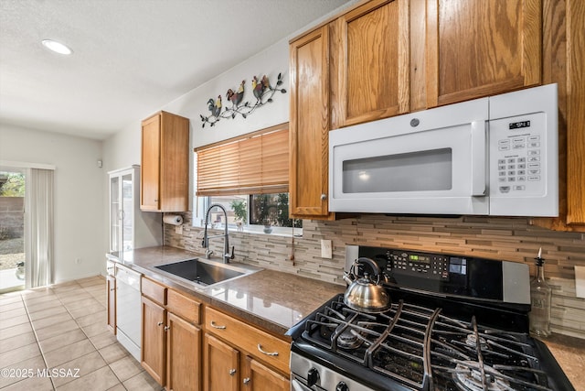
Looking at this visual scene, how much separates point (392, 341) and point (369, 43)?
1.24 metres

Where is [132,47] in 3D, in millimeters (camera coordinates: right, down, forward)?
(-1266, -1175, 1937)

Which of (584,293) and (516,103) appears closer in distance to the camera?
(516,103)

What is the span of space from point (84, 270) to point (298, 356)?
5373 mm

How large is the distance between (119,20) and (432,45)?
1947mm

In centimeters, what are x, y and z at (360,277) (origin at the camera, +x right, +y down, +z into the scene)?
(32, 39, 115)

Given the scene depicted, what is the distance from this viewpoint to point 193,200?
8.79 feet

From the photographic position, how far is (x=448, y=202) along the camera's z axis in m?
0.87

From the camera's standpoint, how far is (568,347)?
0.87m

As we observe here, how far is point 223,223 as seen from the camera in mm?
2422

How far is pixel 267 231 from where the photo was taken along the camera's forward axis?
6.62 ft

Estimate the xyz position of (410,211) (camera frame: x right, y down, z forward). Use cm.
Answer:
(46, 6, 95)

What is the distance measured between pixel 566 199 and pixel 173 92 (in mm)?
3241

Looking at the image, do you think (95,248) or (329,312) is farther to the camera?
(95,248)

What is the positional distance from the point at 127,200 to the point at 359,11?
3432 millimetres

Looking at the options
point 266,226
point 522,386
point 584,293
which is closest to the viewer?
point 522,386

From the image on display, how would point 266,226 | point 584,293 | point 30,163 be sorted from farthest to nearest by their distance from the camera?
point 30,163 → point 266,226 → point 584,293

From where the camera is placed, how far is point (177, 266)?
7.11ft

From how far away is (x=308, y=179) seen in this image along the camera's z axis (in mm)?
1326

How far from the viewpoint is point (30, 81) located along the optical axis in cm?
244

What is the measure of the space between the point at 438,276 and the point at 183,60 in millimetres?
2478

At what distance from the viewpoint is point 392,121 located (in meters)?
1.00
